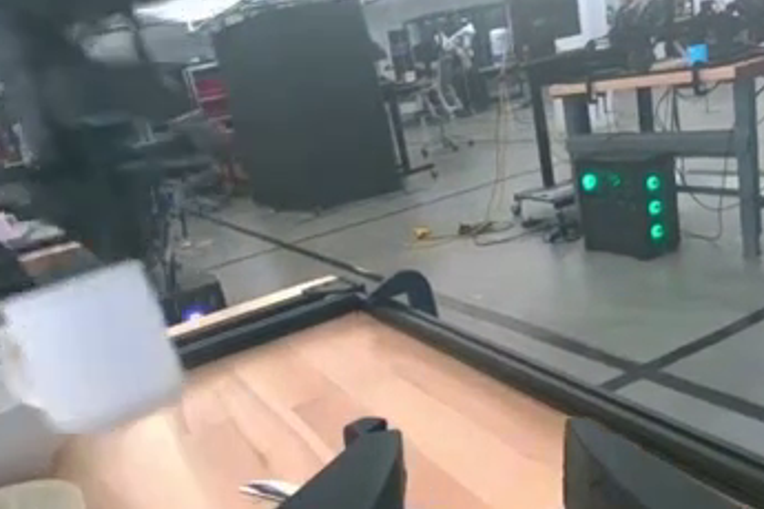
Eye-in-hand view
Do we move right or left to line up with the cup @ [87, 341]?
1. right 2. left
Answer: 2.
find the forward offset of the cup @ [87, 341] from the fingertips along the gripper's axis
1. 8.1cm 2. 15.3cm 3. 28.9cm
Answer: 3.
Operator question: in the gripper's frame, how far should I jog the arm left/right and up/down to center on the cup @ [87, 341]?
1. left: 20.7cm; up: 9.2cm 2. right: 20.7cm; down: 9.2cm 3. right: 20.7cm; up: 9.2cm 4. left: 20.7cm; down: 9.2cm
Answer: 4.
